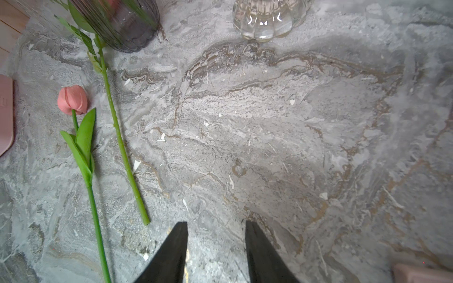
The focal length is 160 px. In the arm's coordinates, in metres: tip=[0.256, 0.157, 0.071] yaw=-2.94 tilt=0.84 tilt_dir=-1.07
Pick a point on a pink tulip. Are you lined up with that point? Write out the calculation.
Pink tulip: pixel (71, 99)
Going straight down, the gripper lands at: (238, 217)
Offset right in the picture ≈ -0.245 m
Offset up in the picture ≈ 0.146 m
Picture right, in the arm's axes = (cos(yaw), sin(yaw)) = (cos(-2.94), sin(-2.94)) = (-0.980, -0.200)
Picture up, in the arm's axes = (-sin(yaw), cos(yaw)) = (0.200, -0.980)
Move = offset right × picture right + offset up × picture up = -0.245 × (-0.980, -0.200) + 0.146 × (0.200, -0.980) = (0.269, -0.094) m
Goal = tip + move = (0.256, 0.157) + (0.269, -0.094) = (0.525, 0.063) m
Distance to move = √(0.269² + (-0.094)²) = 0.285 m
Lined up (within 0.02 m)? 0.285 ≥ 0.02, so no
